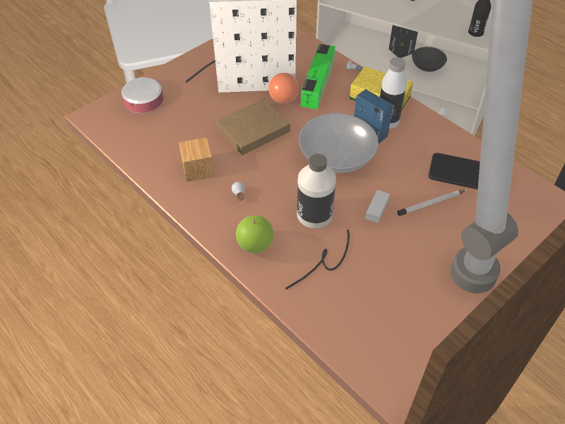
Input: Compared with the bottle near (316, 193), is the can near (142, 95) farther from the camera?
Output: yes
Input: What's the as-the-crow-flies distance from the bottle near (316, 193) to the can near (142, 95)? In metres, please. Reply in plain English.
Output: My estimate is 0.48 m.
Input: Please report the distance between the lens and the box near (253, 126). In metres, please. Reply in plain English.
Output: Approximately 1.29 m.
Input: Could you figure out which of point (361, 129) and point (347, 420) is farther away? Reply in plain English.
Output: Farther: point (347, 420)
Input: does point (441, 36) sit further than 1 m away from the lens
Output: yes
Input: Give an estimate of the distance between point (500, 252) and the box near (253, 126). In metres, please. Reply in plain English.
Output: The distance is about 0.54 m.
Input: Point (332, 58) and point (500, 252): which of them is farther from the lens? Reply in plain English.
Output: That's point (332, 58).
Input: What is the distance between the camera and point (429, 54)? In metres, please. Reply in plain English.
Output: About 2.48 m.
